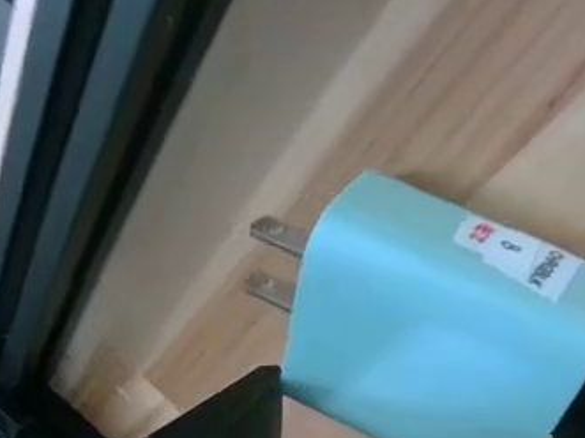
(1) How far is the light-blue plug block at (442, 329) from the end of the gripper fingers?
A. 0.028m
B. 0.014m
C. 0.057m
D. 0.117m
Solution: A.
